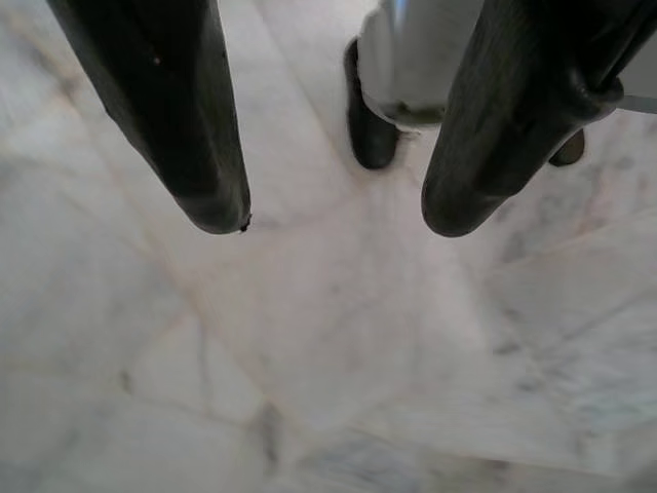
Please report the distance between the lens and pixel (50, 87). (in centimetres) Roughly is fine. Approx. 61 cm.
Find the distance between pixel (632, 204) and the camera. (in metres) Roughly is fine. Approx. 0.63 m.
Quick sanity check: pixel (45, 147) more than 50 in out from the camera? No.
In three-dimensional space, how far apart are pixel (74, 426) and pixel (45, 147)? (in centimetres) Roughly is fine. Approx. 55 cm.
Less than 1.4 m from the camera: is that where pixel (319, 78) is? Yes.
